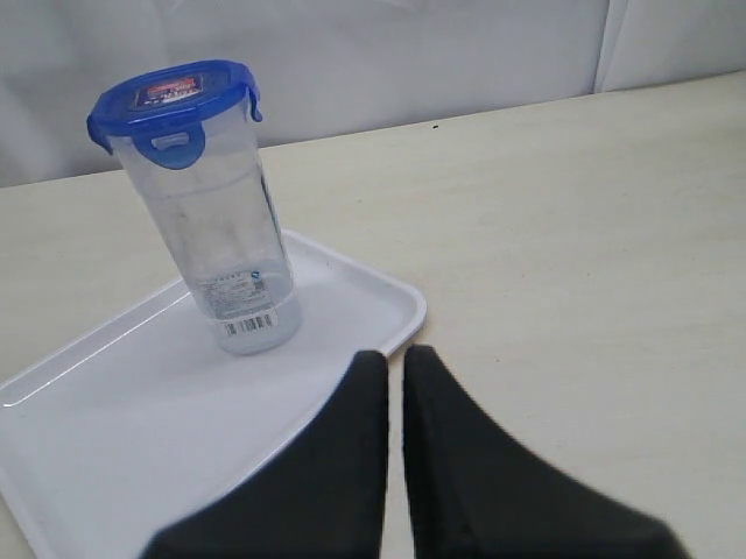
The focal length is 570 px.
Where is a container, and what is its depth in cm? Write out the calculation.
Pixel: (227, 233)
Edge pixels: (165, 69), (211, 320)
Size in pixels = sqrt((211 - 165)**2 + (320 - 69)**2) = 255 px
True size ~ 14.8 cm
Distance from the camera = focal length * true size / size in pixels = 570 * 14.8 / 255 = 33.1 cm
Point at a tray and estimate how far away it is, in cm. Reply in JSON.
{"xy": [106, 432], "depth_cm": 35.2}
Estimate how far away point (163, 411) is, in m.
0.36
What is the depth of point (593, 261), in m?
0.42
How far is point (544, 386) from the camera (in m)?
0.33
